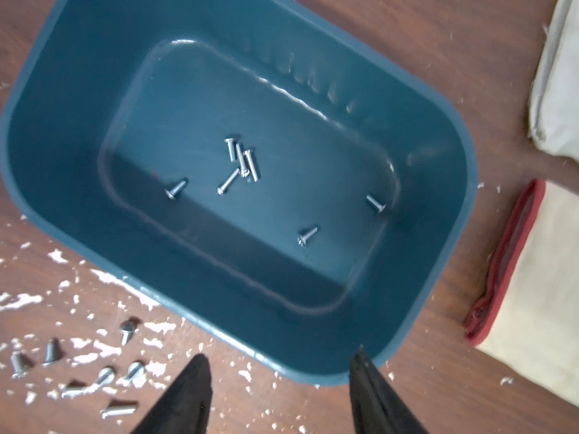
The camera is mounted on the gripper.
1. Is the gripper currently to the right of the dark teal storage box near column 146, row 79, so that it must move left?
yes
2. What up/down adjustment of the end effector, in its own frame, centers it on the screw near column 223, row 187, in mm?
up 22
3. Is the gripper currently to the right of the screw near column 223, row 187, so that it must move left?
yes
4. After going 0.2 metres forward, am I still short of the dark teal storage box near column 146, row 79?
no
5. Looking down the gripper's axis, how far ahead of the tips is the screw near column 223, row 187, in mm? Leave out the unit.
128
